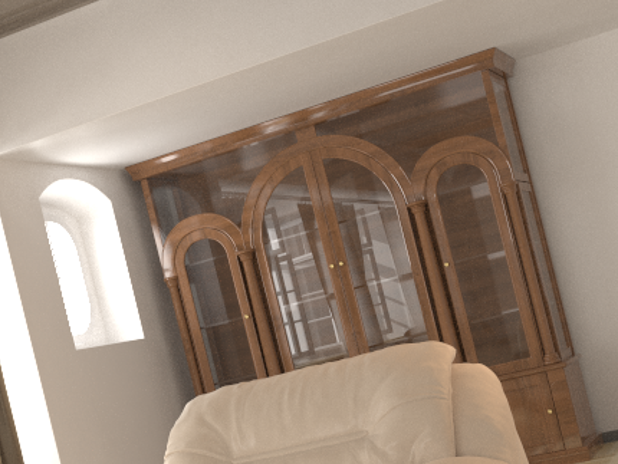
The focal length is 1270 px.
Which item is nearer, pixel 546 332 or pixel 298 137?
pixel 546 332

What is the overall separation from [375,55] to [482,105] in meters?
0.90

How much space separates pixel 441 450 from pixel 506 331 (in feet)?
11.4

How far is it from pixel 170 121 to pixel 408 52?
4.27 feet

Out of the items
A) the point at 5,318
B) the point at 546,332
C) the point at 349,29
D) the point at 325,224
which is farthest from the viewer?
the point at 325,224

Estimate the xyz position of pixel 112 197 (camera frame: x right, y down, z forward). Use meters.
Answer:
(-1.19, -0.21, 7.73)

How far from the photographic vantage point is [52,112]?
21.1ft

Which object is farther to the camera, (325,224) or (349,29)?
(325,224)

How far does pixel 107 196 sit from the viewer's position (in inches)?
302

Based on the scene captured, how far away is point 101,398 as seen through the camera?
22.9 feet

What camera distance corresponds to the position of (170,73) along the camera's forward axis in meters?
6.20

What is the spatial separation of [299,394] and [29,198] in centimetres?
329

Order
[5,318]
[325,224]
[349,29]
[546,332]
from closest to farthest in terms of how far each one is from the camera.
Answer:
[349,29] → [5,318] → [546,332] → [325,224]

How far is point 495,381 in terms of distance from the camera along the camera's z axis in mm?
4008

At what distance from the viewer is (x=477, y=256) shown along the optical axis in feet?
23.5

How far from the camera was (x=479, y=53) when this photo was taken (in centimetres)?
710

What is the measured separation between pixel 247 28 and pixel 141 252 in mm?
2242

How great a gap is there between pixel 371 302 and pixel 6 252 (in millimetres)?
2112

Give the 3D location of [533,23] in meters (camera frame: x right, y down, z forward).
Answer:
(1.15, -1.06, 6.73)

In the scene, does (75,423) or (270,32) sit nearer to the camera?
(270,32)

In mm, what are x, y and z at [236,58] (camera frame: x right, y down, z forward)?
(-343, -813, 6084)

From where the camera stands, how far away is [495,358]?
7.12 m

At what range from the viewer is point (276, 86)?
666 centimetres
